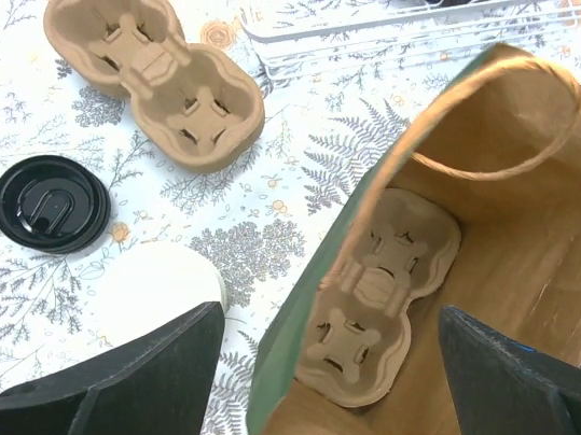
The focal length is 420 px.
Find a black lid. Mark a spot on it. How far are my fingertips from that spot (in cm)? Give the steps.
Where the fingertips would meet: pixel (329, 313), depth: about 14.9 cm
Black lid: pixel (53, 205), depth: about 39.9 cm
Forward = object depth - fingertip depth = 39.9 - 14.9 = 25.0 cm
Right of the fingertips: about -26.6 cm
Down from the fingertips: about -7.3 cm
Straight-line distance = sqrt(forward^2 + right^2 + down^2) = sqrt(25.0^2 + (-26.6)^2 + (-7.3)^2) = 37.2 cm
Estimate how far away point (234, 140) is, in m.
0.384
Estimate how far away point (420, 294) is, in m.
0.403
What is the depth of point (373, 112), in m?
0.473
